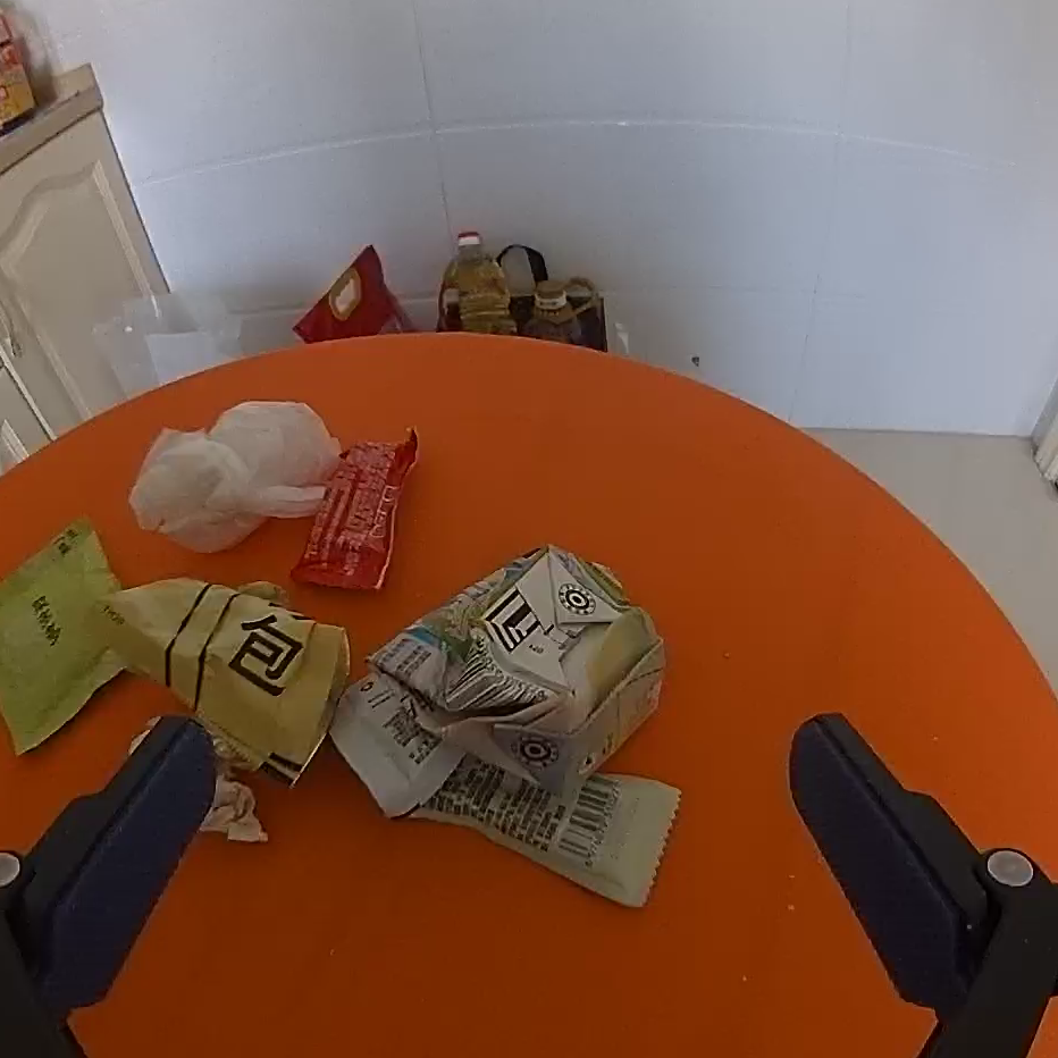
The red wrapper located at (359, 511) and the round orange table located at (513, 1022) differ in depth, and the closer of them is the round orange table.
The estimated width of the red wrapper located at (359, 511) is 2.8 cm.
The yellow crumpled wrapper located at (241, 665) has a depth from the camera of 17.9 cm.
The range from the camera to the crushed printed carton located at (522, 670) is 16.9 cm.
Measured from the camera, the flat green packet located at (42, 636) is 22.4 cm away.
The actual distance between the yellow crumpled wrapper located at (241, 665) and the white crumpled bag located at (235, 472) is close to 8.1 cm.
